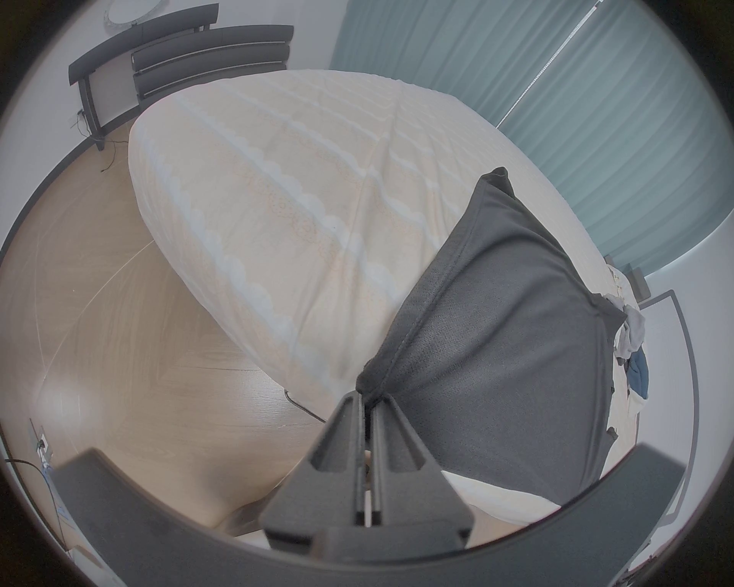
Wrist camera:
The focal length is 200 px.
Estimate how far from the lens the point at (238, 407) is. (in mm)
382 mm or so.
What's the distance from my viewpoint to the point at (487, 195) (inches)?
It's about 8.6 in away.
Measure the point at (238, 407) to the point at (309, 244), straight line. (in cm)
They're about 47.7 cm apart.
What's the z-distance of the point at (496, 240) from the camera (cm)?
Looks like 17.9 cm.
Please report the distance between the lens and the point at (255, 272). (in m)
Somewhere near 0.117 m.
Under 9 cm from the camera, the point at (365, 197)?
Nope.
